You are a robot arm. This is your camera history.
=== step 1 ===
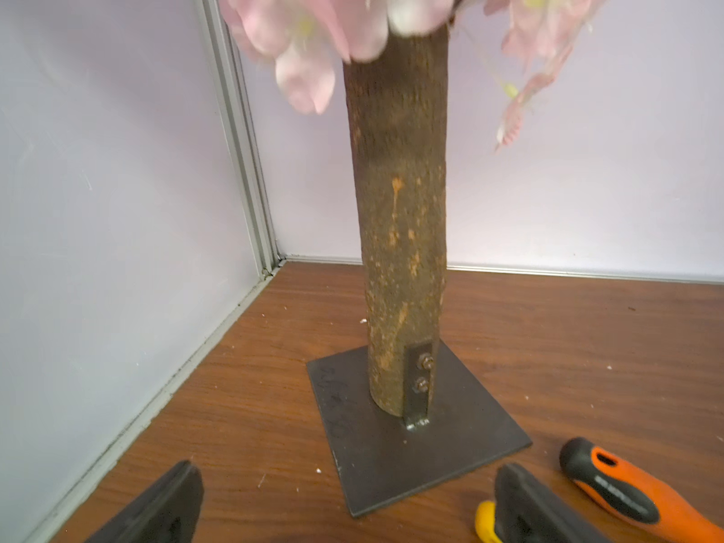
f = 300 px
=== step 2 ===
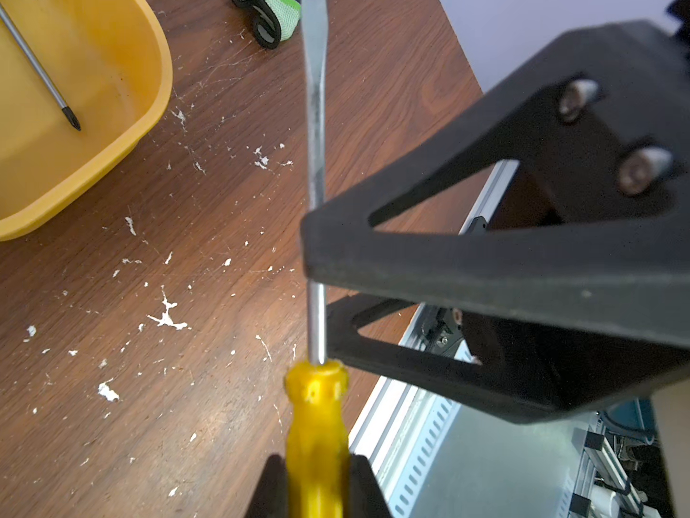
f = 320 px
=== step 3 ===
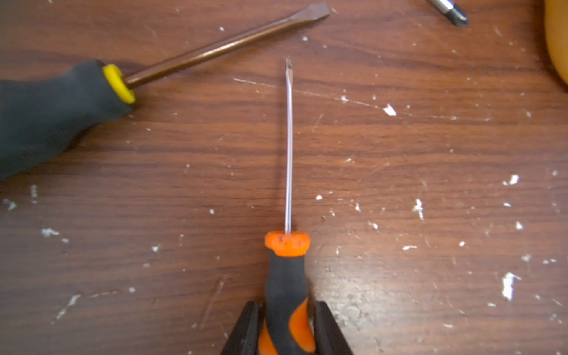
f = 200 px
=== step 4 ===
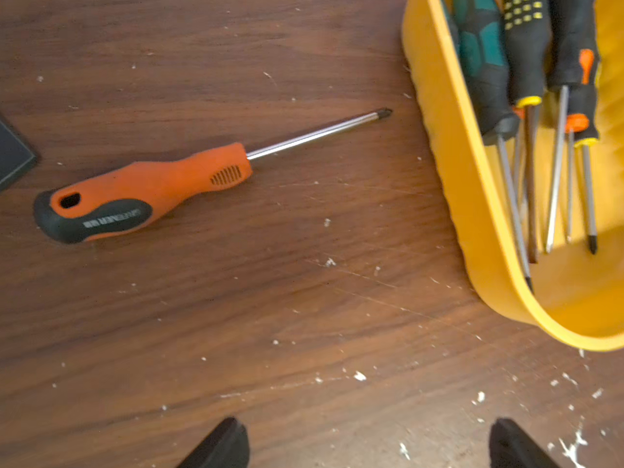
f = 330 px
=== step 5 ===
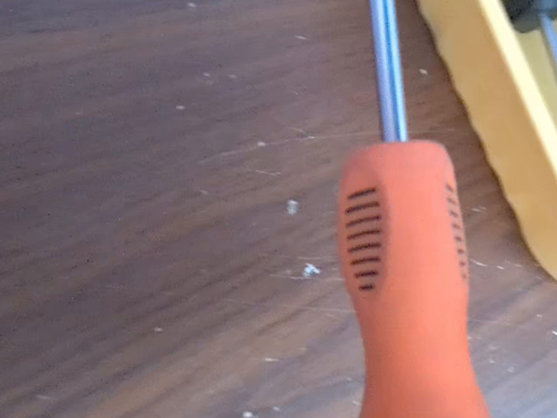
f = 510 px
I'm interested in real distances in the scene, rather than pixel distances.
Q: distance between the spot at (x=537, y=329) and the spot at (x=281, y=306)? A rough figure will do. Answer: 4 inches
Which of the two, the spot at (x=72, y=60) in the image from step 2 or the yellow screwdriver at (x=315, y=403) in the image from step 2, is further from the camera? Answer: the spot at (x=72, y=60) in the image from step 2
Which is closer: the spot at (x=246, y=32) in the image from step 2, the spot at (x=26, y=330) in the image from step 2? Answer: the spot at (x=26, y=330) in the image from step 2
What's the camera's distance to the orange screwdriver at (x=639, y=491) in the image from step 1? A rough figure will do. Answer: 7 inches
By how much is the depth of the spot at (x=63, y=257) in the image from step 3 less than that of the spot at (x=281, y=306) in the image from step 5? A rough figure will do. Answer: 4 inches
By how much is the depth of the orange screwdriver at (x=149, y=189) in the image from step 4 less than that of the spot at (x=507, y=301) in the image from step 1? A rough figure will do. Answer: 8 inches
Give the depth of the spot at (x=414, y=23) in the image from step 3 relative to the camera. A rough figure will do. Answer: 4 inches
